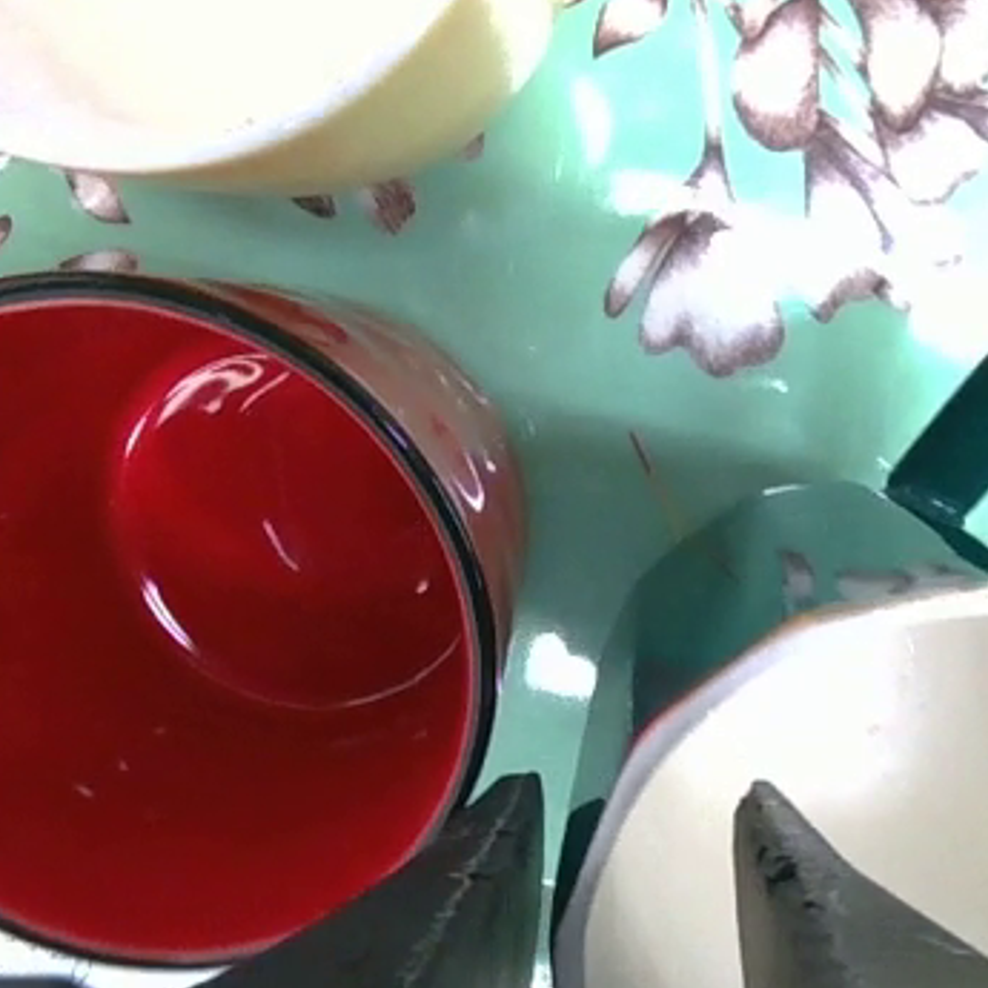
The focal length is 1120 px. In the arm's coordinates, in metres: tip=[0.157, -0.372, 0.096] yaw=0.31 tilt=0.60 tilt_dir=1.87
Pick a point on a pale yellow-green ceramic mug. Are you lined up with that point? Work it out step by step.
Pale yellow-green ceramic mug: at (451, 41)
Going straight down, the gripper lands at: (634, 799)
Offset right in the picture ≈ -0.018 m
Offset up in the picture ≈ 0.087 m
Picture right, in the arm's axes = (cos(yaw), sin(yaw)) = (cos(0.31), sin(0.31)) = (0.952, 0.305)
Picture up, in the arm's axes = (-sin(yaw), cos(yaw)) = (-0.305, 0.952)
Move = offset right * picture right + offset up * picture up = -0.018 * (0.952, 0.305) + 0.087 * (-0.305, 0.952) = (-0.044, 0.077) m
Target = tip + move = (0.157, -0.372) + (-0.044, 0.077) = (0.113, -0.295) m
Length of the move = sqrt((-0.044)^2 + 0.077^2) = 0.089 m
Lined up (within 0.02 m)? 0.089 >= 0.02, so no
